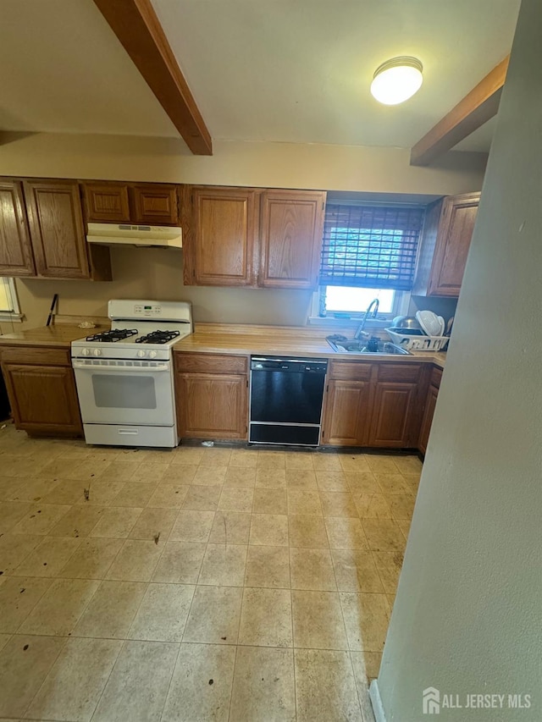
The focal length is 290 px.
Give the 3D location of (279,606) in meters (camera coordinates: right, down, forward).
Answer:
(0.04, 1.13, 1.32)

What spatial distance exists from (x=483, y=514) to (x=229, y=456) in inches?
82.0

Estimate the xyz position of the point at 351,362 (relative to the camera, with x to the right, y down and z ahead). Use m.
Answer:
(0.66, 0.01, 2.33)

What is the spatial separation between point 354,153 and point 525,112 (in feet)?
7.22

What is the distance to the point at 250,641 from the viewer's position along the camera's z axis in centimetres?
118

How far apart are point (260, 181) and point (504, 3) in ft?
5.23

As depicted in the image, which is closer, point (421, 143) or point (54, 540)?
point (54, 540)

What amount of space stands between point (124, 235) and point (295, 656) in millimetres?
2788

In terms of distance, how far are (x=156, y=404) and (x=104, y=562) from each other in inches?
43.7

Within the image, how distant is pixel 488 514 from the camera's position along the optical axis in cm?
56

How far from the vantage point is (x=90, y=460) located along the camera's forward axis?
7.61ft

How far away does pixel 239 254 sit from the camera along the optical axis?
2461 millimetres

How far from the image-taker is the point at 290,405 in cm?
241

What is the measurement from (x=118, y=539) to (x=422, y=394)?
2365mm

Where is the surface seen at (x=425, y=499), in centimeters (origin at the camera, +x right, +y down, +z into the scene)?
(43, 39, 80)

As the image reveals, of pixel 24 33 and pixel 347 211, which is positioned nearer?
pixel 24 33

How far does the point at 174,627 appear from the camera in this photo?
1.22 metres

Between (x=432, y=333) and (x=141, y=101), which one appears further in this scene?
(x=432, y=333)

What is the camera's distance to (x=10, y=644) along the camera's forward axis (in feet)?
3.79

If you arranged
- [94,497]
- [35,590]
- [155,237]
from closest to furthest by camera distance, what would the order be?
[35,590]
[94,497]
[155,237]

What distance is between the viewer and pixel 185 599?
4.37ft

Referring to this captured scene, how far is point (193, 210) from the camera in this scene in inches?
93.8

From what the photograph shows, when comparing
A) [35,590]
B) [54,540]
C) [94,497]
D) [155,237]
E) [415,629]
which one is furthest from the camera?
[155,237]
